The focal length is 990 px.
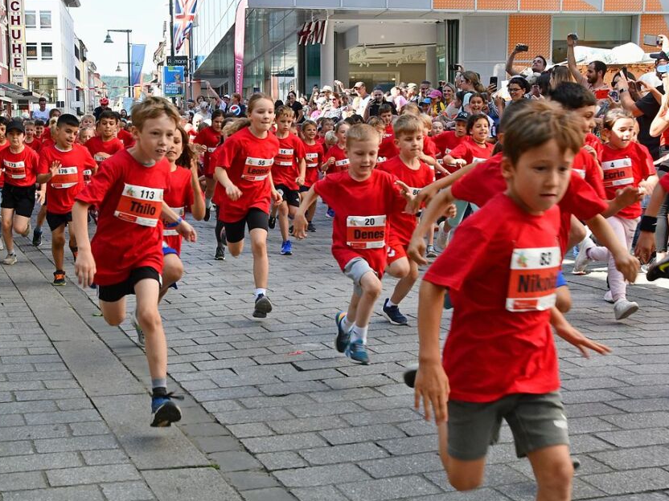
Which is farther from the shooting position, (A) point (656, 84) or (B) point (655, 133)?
(A) point (656, 84)

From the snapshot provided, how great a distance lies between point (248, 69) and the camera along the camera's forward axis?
51217 mm

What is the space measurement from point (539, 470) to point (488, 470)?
4.64ft

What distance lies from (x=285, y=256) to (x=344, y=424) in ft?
24.4

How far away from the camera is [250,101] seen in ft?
31.7

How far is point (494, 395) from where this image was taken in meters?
3.24

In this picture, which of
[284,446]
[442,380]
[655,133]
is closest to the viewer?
[442,380]

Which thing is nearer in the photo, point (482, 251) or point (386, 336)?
point (482, 251)

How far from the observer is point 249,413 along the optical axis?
218 inches

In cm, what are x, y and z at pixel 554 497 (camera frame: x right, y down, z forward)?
(68, 77, 308)

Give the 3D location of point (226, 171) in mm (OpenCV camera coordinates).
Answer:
(-1051, -770, 9635)

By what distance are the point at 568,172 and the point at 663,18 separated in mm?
29466

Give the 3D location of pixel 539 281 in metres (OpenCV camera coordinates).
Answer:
(0.68, 0.10, 3.29)

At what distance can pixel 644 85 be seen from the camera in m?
12.3

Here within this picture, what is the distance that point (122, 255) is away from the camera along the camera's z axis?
18.9ft

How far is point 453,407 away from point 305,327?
187 inches

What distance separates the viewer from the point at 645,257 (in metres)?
5.71

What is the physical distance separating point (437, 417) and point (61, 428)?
8.97ft

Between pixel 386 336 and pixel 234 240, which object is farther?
pixel 234 240

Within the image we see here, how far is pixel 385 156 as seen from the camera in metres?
12.7

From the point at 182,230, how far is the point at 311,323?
2349 mm

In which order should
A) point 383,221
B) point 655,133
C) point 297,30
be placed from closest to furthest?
1. point 383,221
2. point 655,133
3. point 297,30

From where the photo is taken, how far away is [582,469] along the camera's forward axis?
4.54m
